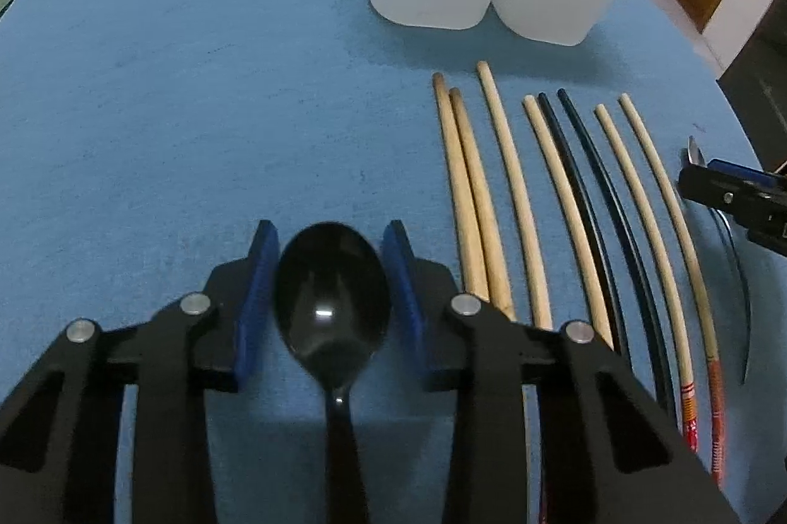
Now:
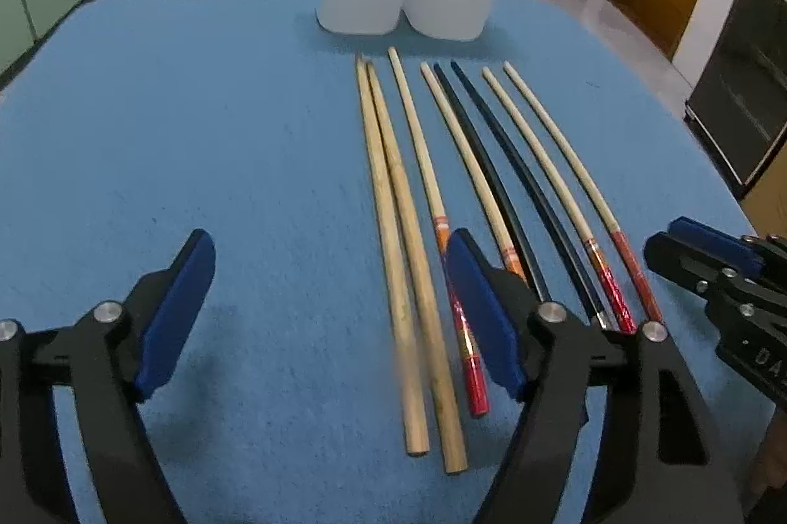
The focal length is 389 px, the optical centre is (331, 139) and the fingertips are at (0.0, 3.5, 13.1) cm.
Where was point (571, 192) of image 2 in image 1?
[681, 304]
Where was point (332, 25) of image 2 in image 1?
[393, 15]
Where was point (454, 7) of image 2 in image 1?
[563, 3]
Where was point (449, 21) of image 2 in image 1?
[553, 22]
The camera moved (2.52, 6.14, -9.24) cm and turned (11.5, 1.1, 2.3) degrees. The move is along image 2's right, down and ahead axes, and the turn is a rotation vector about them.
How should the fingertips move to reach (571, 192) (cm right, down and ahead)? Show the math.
Same point in image 1: (681, 304)
Lens distortion: too large to triangulate
Estimated depth ≈ 18.6 cm
Right of the camera ≈ 13.4 cm
Down from the camera ≈ 3.0 cm
Offset = (right, down, depth) - fingertips = (13.4, 3.0, 18.6) - (0.0, 3.5, 13.1) = (13.4, -0.5, 5.5) cm
Between the fingers? no
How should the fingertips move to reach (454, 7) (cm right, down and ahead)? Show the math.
Same point in image 1: (563, 3)
Lens distortion: too large to triangulate
Estimated depth ≈ 28.3 cm
Right of the camera ≈ 9.7 cm
Down from the camera ≈ -10.4 cm
Offset = (right, down, depth) - fingertips = (9.7, -10.4, 28.3) - (0.0, 3.5, 13.1) = (9.7, -13.9, 15.2) cm
Between the fingers? no
